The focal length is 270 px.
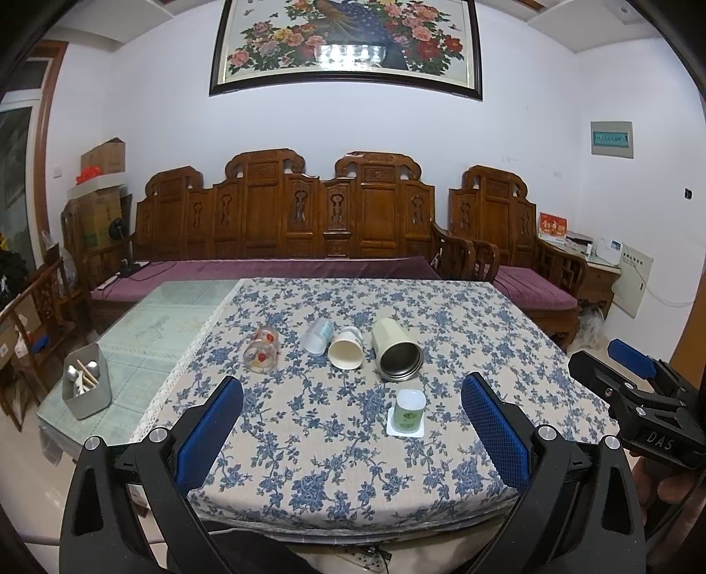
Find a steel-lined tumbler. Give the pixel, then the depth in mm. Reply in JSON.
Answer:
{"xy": [396, 349], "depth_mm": 523}

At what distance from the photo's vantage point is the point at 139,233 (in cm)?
152.3

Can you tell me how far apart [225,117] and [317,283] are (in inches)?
55.28

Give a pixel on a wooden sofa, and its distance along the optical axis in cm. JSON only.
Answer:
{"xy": [282, 225], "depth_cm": 157.3}

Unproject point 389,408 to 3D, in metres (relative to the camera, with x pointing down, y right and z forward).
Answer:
(0.192, 0.066, 0.455)

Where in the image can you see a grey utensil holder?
[86,388]

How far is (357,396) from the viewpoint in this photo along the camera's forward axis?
0.479 m

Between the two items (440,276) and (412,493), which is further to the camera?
(440,276)

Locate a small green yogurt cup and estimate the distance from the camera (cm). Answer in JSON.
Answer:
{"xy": [410, 410], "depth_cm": 38.0}

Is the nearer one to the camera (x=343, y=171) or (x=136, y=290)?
(x=136, y=290)

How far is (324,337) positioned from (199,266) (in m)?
1.242

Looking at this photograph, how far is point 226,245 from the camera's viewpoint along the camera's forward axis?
1.583m

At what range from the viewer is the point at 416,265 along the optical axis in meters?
1.502

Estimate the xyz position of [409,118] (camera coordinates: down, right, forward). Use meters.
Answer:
(-1.135, 0.352, 1.394)

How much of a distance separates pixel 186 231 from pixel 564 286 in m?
2.462

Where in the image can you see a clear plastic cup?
(318,336)

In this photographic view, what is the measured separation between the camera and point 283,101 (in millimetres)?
1329

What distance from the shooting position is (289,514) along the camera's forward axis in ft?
0.894

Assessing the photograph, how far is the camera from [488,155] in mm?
1469

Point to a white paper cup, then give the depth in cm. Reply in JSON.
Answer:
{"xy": [346, 349], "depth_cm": 54.1}

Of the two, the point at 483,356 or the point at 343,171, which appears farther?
the point at 343,171

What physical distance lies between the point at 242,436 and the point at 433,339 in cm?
48.8

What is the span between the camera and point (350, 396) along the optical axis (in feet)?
1.582
